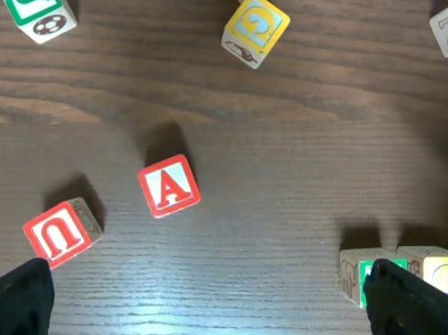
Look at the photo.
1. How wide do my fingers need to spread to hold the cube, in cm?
3.0
